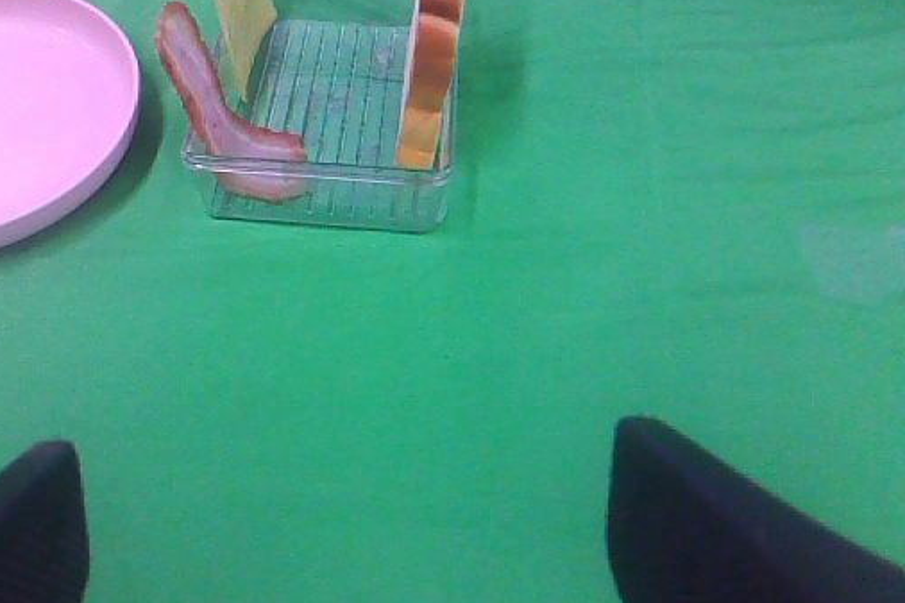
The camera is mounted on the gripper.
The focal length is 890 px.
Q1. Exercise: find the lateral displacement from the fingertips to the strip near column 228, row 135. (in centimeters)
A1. left: 4.6

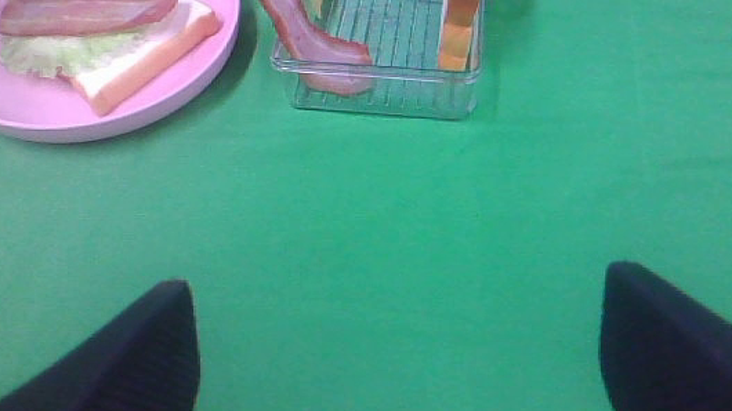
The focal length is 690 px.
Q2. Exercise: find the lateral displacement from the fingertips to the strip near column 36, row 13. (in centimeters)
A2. left: 23.1

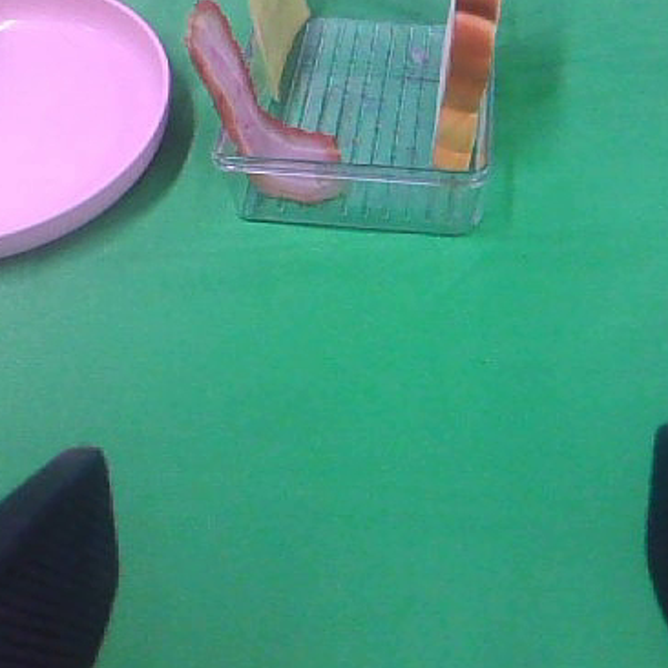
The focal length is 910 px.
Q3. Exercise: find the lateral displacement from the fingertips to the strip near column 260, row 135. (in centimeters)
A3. left: 4.6

